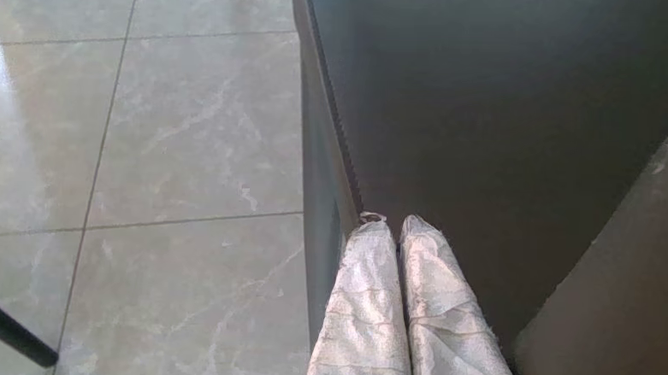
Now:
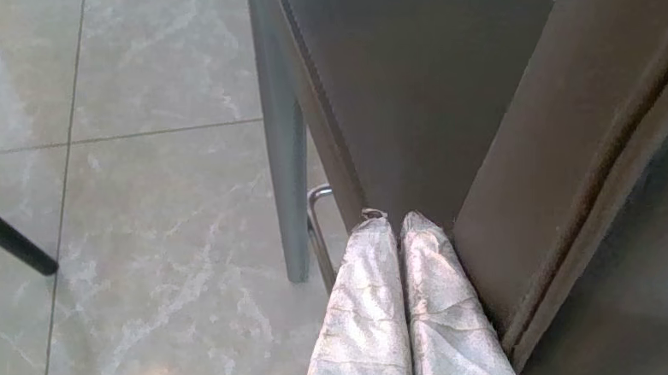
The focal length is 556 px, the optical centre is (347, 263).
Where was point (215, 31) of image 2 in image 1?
[240, 122]
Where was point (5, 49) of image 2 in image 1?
[34, 131]
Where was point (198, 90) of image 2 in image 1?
[218, 181]
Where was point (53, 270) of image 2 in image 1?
[52, 362]
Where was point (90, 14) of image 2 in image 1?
[119, 100]
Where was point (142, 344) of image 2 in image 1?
out of view
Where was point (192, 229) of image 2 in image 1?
[199, 325]
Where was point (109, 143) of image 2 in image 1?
[124, 231]
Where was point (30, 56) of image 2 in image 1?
[57, 139]
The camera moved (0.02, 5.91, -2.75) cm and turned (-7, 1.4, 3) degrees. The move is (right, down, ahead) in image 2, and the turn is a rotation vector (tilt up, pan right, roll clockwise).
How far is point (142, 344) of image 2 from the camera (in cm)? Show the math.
Match in image 1: out of view, so can't triangulate
Depth ≈ 78.4 cm
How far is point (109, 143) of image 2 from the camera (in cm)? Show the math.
Match in image 1: (124, 231)
Lens distortion: small
Corrected for the turn = (124, 231) rotated by (7, -1.4, -3) degrees = (102, 174)
Parallax in y = 174 - 143 = 31 px
Pixels from centre = 174 - 263 = -89 px
Depth = (focal length · move down - pixels from centre · move ahead) / parallax = (556 · 5.91 - (-89) · (-2.75)) / 31 = (3285.96 - 244.75) / 31 = 3041.21 / 31 = 98.1 cm
